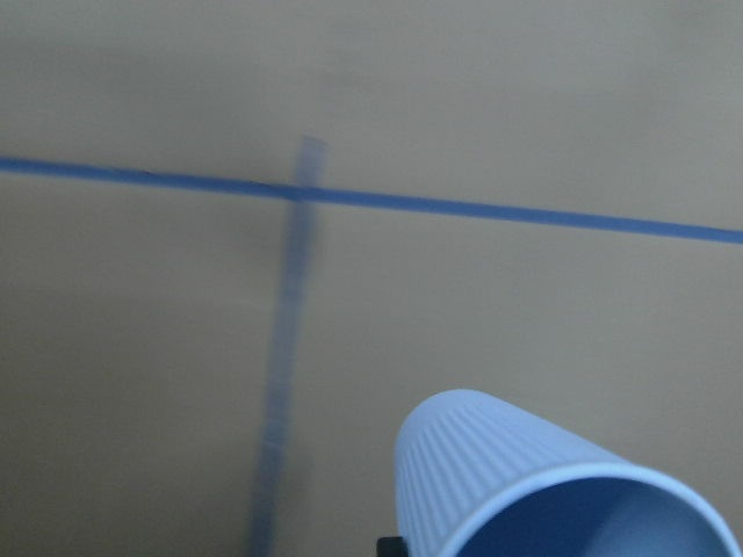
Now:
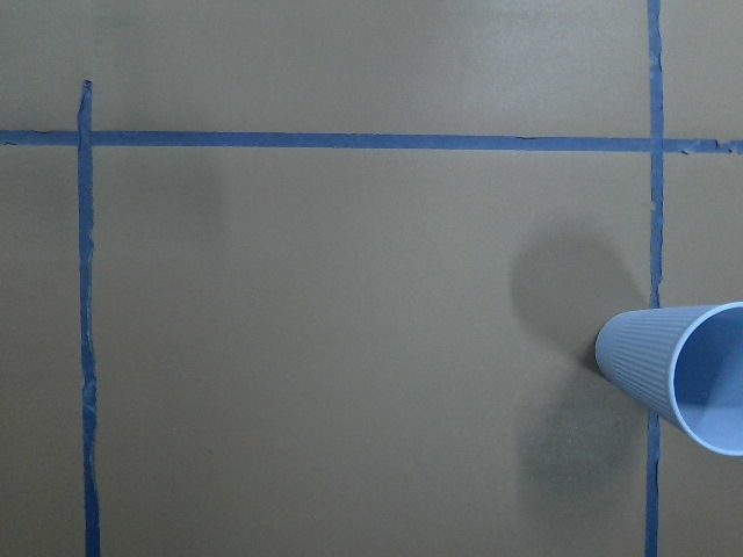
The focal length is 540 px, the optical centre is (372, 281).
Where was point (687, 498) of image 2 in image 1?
out of view
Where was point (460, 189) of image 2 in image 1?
[702, 282]
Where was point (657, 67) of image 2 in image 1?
out of view
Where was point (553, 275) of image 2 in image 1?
out of view
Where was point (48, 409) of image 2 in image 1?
[300, 461]
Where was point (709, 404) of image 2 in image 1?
out of view
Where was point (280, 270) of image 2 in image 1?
[525, 348]
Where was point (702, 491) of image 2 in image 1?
out of view
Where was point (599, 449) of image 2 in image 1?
out of view
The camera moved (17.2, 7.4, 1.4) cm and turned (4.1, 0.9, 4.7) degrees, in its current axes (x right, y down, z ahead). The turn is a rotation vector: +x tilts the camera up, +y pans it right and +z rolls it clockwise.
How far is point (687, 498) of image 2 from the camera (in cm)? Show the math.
Same point in image 1: out of view, so can't triangulate
Depth by eye ≈ 39.9 cm
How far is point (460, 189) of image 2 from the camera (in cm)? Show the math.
Same point in image 1: (702, 282)
Lens distortion: small
With the camera's turn undone = (702, 282) rotated by (-4.1, -0.9, -4.7) degrees = (691, 294)
Shift in x = 691 - 460 = 231 px
Pixels from centre = 691 - 372 = 319 px
Depth = (focal length × move right - pixels from centre × move ahead) / shift = (540 × 17.2 - 319 × 1.4) / 231 = (9288 - 446.6) / 231 = 8841.4 / 231 = 38.3 cm
